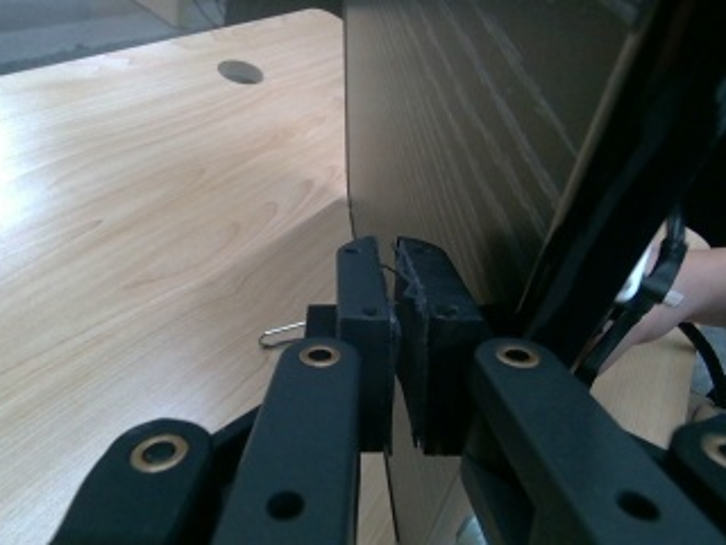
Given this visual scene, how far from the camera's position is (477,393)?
0.075 meters

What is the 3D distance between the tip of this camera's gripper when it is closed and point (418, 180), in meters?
0.071

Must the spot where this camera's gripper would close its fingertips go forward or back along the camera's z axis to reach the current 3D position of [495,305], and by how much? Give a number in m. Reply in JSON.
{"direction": "back", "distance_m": 0.021}

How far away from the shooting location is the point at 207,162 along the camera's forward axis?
410mm

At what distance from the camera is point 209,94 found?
478 millimetres

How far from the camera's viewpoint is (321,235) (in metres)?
0.394

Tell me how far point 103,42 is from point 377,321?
201.8cm

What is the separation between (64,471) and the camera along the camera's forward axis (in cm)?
22.9

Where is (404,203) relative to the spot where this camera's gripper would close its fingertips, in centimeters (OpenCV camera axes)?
(1.2, -3.0, 8.5)

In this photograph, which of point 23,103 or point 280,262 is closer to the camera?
point 280,262

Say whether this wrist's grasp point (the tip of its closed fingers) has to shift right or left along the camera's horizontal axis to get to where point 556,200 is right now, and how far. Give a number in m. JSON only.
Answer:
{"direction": "right", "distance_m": 0.022}

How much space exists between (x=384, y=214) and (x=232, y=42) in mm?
430

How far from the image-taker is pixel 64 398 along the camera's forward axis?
250 millimetres

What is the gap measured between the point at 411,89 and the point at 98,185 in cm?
28.0

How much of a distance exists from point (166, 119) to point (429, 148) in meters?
0.357

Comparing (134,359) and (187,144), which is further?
(187,144)

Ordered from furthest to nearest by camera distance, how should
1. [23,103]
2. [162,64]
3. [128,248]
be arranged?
[162,64] > [23,103] > [128,248]

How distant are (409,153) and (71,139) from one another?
12.63 inches

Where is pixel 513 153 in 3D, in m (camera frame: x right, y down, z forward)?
(0.024, -0.019, 0.080)

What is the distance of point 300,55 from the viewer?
0.592 m

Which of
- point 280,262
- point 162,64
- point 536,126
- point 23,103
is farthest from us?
point 162,64

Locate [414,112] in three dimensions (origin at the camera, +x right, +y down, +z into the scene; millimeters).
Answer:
(17, -55, 171)

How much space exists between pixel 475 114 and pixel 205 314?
254mm

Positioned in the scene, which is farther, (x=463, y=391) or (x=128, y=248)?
(x=128, y=248)

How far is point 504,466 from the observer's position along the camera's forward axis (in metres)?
0.075

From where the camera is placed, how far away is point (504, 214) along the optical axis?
8.6cm

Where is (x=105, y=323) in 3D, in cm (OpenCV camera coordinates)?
(-15.4, 3.0, 28.5)
